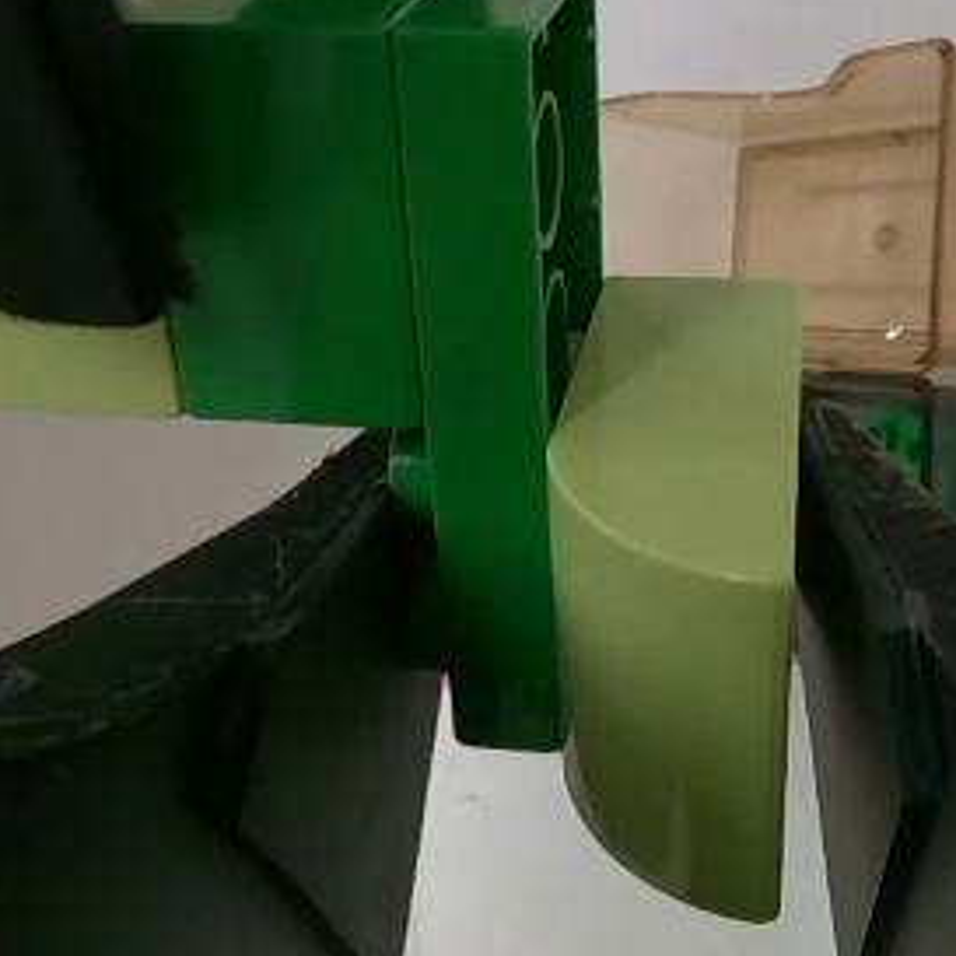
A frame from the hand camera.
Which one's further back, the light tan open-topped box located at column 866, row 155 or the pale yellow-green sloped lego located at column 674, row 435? the light tan open-topped box
